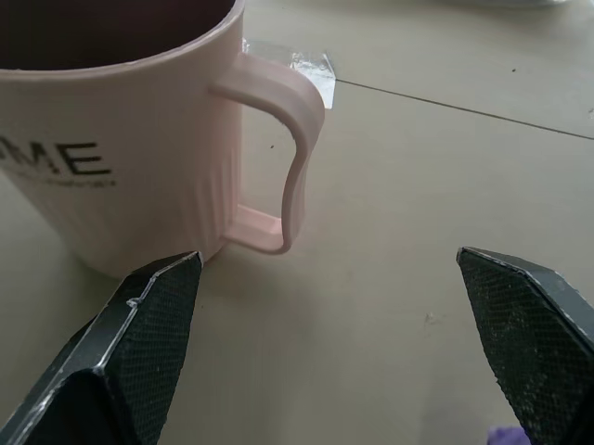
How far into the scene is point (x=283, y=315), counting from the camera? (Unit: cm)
I'd say 13.5 cm.

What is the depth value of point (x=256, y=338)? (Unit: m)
I'd say 0.128 m.

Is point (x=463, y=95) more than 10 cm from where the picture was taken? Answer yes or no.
Yes.

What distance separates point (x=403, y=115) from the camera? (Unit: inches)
Close to 8.8 in.

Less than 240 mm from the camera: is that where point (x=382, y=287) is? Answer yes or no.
Yes.

